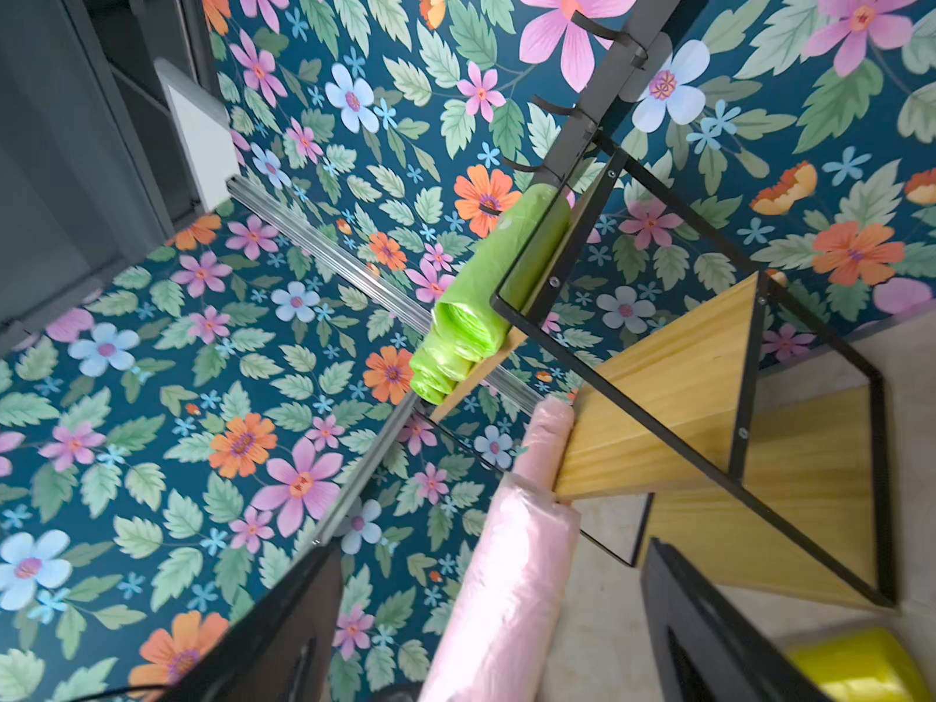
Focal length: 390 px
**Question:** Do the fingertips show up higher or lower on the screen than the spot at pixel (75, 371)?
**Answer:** Lower.

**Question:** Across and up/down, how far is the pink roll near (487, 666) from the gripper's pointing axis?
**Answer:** 0.2 centimetres to the right and 15.0 centimetres down.

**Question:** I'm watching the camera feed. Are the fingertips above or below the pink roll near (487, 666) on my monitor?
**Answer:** Above.

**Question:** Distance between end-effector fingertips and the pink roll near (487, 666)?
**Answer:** 15.8 centimetres.

